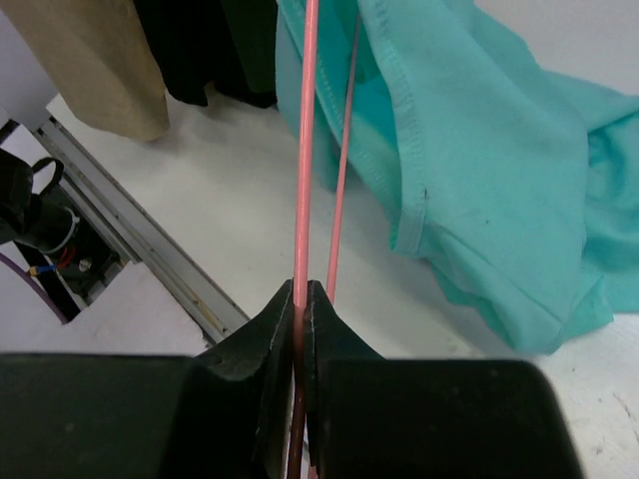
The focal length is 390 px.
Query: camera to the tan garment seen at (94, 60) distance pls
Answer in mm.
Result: 393 mm
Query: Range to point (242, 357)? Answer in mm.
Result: 77 mm
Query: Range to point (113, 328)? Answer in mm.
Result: 445 mm
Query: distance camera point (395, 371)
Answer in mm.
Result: 33 mm
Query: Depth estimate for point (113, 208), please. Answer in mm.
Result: 537 mm
